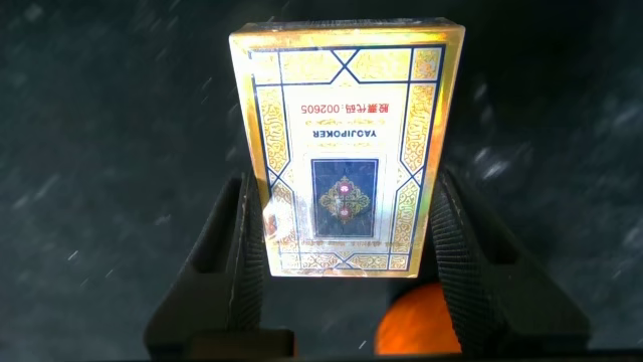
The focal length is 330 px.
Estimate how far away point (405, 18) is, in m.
0.099
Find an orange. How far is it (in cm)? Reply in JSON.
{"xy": [417, 321], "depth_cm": 14.0}
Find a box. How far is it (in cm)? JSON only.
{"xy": [346, 151], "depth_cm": 10.3}
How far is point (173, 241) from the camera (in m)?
0.167
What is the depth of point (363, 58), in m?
0.087
